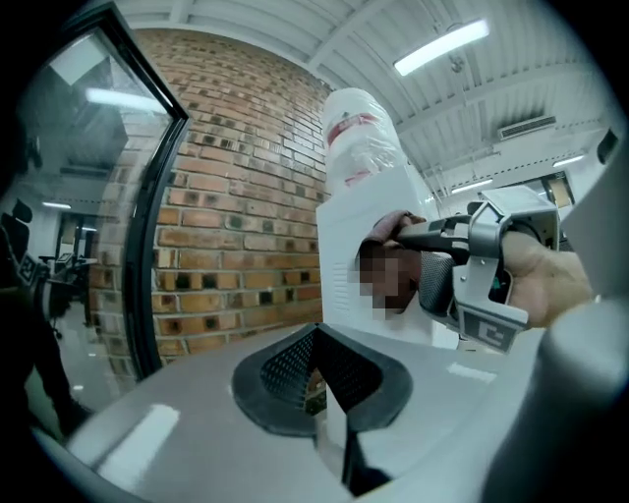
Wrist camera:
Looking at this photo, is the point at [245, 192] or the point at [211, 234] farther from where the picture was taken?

The point at [245, 192].

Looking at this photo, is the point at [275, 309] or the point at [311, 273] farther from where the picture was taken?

The point at [311, 273].

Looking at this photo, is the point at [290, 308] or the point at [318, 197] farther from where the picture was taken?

The point at [318, 197].

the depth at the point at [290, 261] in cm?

52.5 cm.

